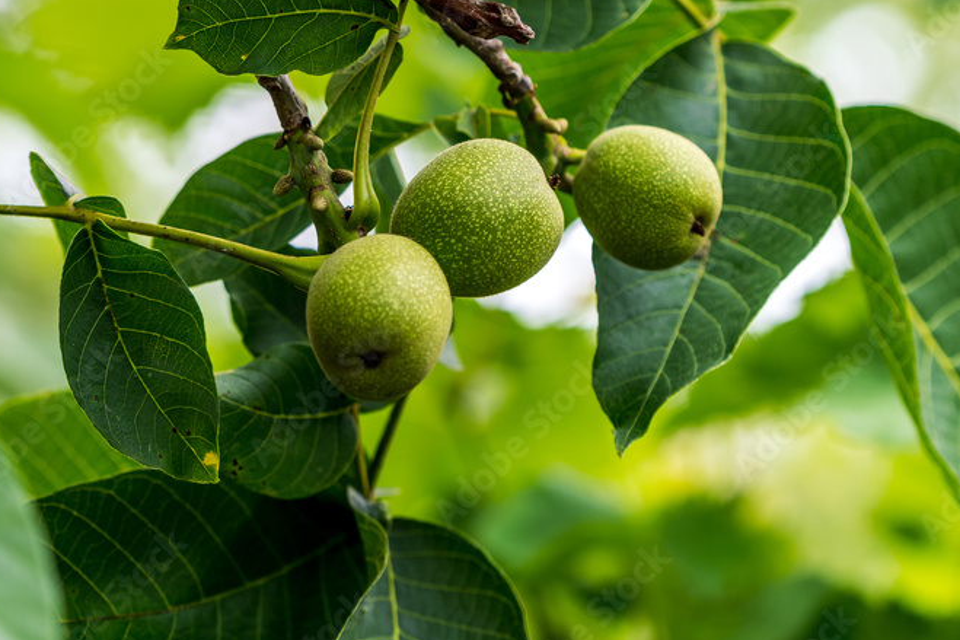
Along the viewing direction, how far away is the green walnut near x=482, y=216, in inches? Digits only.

15

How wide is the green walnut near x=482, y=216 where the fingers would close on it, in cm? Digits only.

4

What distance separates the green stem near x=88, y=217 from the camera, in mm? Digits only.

389

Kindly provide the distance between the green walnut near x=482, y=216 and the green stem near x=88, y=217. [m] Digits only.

0.10

